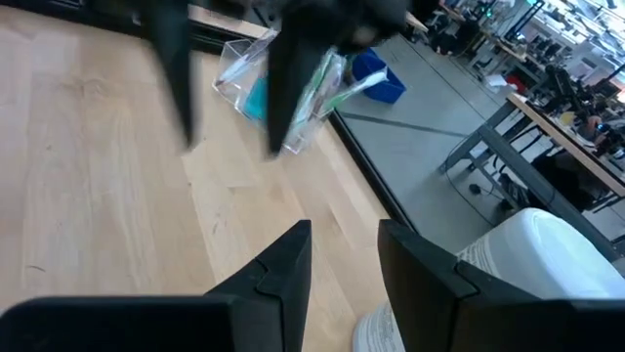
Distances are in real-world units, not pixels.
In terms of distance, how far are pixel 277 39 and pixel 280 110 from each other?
0.155 ft

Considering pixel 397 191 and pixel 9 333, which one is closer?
pixel 9 333

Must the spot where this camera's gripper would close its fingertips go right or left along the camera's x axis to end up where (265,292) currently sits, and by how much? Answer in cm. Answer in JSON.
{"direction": "left", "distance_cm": 2.0}

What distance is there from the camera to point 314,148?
54.1 cm

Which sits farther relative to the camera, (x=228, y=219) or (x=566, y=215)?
(x=566, y=215)

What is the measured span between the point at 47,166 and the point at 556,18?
5.80 m

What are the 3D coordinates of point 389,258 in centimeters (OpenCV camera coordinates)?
(2.2, 2.4, 9.3)

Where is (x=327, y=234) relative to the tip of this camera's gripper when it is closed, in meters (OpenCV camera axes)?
(0.006, 0.056, 0.310)

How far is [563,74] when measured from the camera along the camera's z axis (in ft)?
7.78

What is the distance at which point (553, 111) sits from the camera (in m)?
2.41

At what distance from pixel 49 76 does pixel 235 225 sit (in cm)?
28.1

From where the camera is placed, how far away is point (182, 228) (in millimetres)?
322

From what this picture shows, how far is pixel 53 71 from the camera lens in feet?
1.23

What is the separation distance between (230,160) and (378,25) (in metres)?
0.29

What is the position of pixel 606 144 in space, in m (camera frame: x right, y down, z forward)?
(1.966, -0.226, 2.108)

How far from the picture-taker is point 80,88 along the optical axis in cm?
37.8

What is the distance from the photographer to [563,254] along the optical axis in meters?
0.20

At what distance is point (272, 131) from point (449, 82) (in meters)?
5.44

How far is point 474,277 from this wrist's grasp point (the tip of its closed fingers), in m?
0.05

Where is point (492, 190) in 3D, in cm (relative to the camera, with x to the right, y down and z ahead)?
(171.5, 11.9, 303.2)

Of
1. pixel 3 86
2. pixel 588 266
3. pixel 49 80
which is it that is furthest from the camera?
pixel 49 80

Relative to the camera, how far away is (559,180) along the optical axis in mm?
2330

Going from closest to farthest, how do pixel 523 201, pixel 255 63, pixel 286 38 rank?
pixel 286 38 < pixel 255 63 < pixel 523 201

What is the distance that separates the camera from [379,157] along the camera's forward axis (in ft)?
7.91

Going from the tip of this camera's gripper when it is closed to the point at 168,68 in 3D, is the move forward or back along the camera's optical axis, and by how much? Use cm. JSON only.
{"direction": "forward", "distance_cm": 2.1}

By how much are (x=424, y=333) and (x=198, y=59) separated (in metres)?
0.58
